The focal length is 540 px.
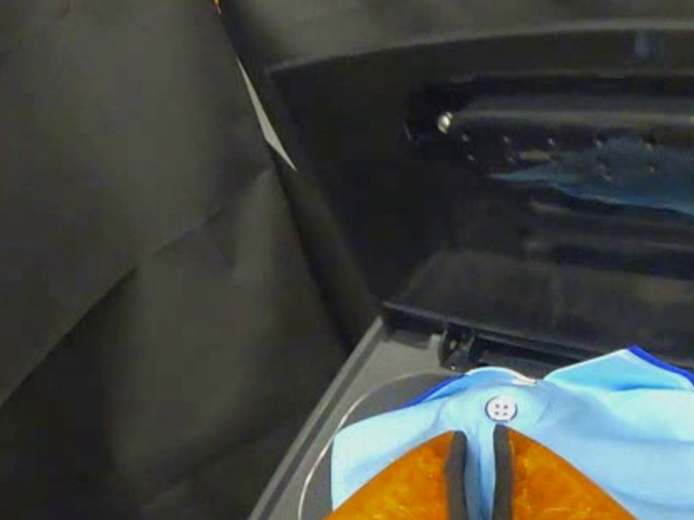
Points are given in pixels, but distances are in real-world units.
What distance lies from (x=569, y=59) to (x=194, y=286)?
601 mm

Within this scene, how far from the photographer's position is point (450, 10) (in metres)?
0.601

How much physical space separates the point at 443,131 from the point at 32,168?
531mm

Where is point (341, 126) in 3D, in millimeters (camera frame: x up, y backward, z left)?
(74, -256, 4)

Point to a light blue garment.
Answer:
(644,452)

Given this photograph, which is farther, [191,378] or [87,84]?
[191,378]

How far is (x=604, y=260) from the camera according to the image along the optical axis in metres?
0.242

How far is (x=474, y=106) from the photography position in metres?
0.204

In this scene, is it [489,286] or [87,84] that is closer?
[489,286]

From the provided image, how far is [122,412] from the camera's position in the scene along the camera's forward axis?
25.55 inches

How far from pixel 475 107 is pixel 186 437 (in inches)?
26.64

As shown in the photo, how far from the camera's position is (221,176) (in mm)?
678

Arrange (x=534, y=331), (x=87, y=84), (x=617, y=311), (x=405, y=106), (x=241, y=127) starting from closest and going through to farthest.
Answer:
(x=405, y=106) → (x=617, y=311) → (x=534, y=331) → (x=87, y=84) → (x=241, y=127)

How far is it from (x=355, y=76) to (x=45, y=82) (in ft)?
1.627

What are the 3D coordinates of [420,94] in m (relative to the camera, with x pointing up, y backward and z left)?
(0.079, -0.215, -0.029)

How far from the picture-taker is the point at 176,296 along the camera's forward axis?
2.197 ft

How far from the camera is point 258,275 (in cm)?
72.7

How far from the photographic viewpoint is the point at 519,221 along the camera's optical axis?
0.253 meters
